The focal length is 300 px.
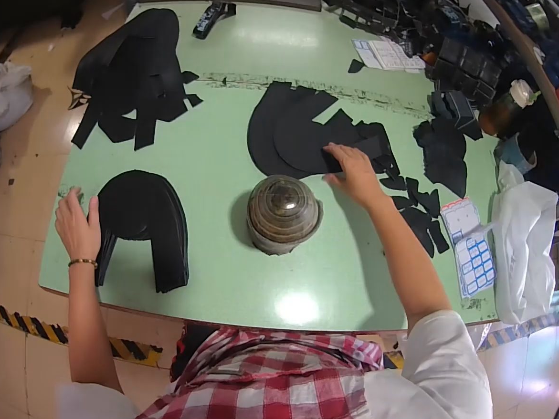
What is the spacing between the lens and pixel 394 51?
0.733 metres

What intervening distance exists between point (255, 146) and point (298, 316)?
1.112 feet

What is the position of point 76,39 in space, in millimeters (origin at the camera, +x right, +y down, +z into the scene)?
(-1418, -1260, 1482)

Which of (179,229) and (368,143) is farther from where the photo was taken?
(368,143)

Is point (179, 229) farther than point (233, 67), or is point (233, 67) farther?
point (233, 67)

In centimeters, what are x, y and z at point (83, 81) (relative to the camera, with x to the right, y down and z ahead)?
(-48.3, -33.1, 57.0)

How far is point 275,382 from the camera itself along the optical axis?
0.275 meters

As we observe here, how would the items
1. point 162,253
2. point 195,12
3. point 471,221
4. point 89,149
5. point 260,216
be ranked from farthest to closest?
point 195,12 → point 471,221 → point 89,149 → point 162,253 → point 260,216

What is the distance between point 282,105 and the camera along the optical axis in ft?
2.056

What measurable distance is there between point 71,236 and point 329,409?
1.487 feet

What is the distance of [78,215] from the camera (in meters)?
0.410

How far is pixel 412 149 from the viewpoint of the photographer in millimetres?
639

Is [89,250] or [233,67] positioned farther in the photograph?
[233,67]

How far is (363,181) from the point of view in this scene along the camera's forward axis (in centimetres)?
49.9

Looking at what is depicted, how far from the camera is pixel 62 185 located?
509 millimetres

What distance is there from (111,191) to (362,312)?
54.1 cm

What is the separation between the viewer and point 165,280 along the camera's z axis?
0.469 m

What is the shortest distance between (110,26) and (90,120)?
5.671 feet

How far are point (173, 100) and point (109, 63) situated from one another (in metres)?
0.193

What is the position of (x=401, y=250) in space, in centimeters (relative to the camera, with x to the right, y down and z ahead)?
(18.7, 6.1, 41.9)

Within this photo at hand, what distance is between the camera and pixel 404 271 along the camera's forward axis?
0.408m

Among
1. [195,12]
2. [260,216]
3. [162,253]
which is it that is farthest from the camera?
[195,12]

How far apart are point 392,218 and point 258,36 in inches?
23.23
